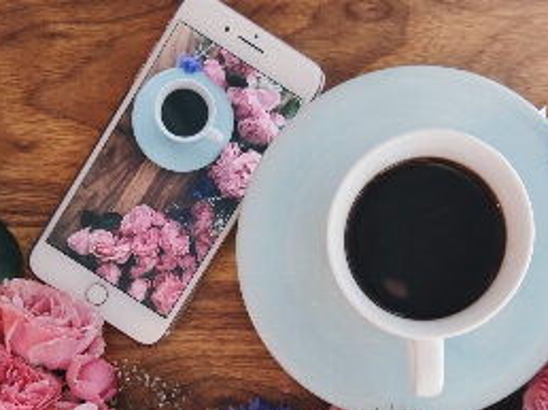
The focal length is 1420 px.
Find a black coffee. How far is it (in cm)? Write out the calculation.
Location: (425, 238)
Edges: (374, 302), (474, 175)
Size in the image = √((474 − 374)² + (302 − 175)²) = 162 px
Actual size ≈ 6.6 cm
Depth = focal length × actual size ÷ size in the image = 1420 × 6.6 ÷ 162 = 57.9 cm
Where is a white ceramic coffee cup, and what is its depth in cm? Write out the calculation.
Location: (504, 279)
Edges: (421, 396), (447, 130)
Size in the image = √((447 − 421)² + (396 − 130)²) = 267 px
Actual size ≈ 10.3 cm
Depth = focal length × actual size ÷ size in the image = 1420 × 10.3 ÷ 267 = 54.8 cm
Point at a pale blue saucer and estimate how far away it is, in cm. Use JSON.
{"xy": [306, 275], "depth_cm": 60.1}
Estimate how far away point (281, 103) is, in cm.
63.5
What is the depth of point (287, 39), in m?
0.63
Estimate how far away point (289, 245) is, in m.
0.60
